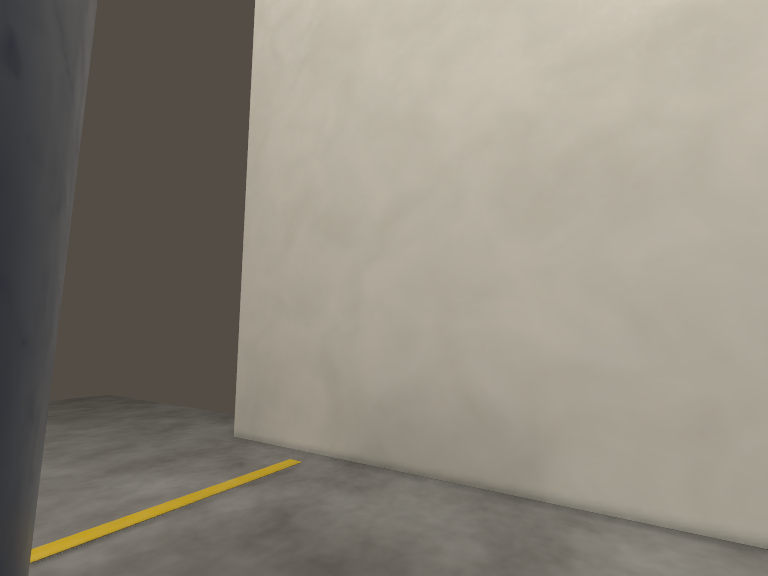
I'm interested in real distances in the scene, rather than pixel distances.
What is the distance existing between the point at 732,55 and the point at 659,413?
3.212 ft

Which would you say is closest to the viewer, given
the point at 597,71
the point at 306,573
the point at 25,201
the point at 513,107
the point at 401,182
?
the point at 25,201

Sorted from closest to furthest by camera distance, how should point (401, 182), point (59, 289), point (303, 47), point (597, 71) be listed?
1. point (59, 289)
2. point (597, 71)
3. point (401, 182)
4. point (303, 47)

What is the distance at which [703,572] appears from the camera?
2.532ft

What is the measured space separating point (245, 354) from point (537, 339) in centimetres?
145.8

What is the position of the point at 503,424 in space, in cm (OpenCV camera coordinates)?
(38.8, 44.3, 120.2)

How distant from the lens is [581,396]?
1092mm

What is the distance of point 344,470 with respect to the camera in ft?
4.61

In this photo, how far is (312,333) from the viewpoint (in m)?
1.71

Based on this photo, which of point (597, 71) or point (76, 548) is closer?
point (76, 548)

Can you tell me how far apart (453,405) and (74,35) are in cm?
130.1

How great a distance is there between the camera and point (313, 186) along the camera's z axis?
1823 millimetres

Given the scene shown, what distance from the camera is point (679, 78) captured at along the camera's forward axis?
105.2cm

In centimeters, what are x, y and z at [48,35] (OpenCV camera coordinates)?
(-14.7, -11.0, 16.2)

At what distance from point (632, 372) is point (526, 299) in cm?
35.0

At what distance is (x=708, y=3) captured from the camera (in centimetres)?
103.6

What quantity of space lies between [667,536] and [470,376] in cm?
62.4

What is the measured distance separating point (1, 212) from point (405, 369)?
1.35m

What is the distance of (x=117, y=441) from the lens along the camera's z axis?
185.3cm

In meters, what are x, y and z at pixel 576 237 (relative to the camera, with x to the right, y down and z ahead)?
(0.598, -0.157, 1.150)

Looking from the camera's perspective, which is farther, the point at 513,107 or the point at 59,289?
the point at 513,107

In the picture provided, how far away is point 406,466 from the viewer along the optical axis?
137.3 centimetres
